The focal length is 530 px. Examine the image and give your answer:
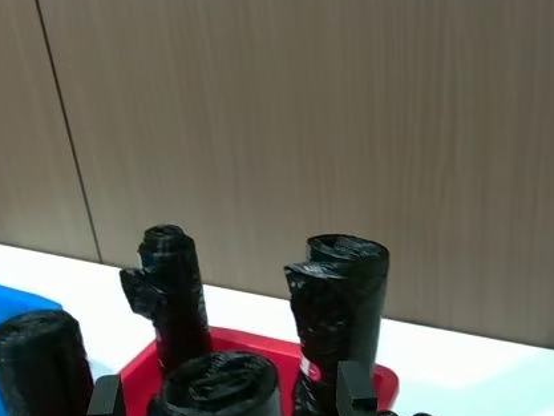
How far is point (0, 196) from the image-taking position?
2.444ft

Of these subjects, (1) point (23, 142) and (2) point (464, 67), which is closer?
(2) point (464, 67)

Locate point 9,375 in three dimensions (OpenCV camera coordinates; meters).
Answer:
(-0.125, 0.079, 0.231)

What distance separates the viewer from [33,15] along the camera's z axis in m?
0.586

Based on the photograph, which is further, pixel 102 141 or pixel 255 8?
pixel 102 141

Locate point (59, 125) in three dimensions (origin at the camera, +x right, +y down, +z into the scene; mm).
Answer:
(-273, -104, 634)

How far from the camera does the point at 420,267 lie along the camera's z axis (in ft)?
1.590

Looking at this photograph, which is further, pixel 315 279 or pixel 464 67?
pixel 464 67

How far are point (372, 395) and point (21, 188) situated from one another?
0.694 meters

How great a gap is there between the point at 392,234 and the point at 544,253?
11.8 cm

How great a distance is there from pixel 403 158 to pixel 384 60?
0.082 meters

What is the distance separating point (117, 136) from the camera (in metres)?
0.596

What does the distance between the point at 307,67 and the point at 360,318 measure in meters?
0.254

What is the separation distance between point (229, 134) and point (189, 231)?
0.444ft

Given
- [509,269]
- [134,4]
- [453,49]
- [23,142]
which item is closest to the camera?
[453,49]

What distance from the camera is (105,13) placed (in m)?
0.542

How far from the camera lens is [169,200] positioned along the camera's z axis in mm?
594

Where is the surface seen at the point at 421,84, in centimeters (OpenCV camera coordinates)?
(11.2, -9.7, 42.6)

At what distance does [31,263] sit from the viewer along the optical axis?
2.335 feet

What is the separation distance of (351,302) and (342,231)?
0.744ft

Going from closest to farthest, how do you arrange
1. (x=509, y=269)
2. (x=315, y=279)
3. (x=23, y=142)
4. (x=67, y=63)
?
1. (x=315, y=279)
2. (x=509, y=269)
3. (x=67, y=63)
4. (x=23, y=142)

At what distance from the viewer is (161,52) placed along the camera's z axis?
0.527 meters

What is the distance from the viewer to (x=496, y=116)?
410 mm
